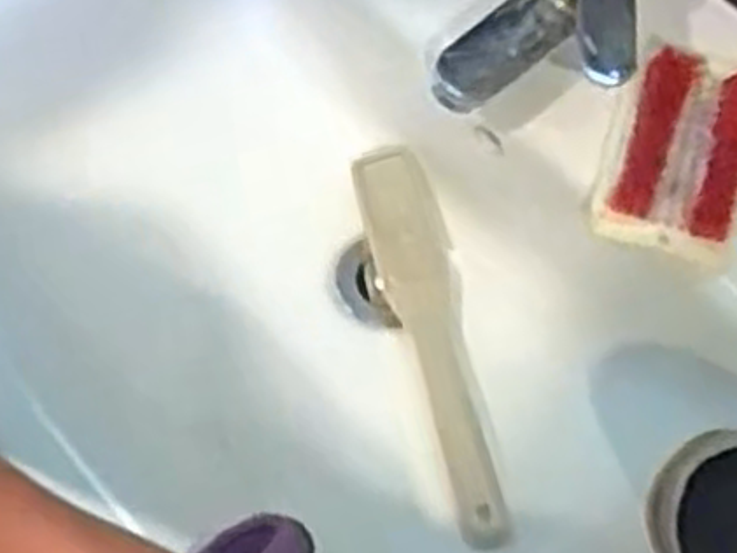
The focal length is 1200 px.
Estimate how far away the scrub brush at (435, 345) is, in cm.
64.8
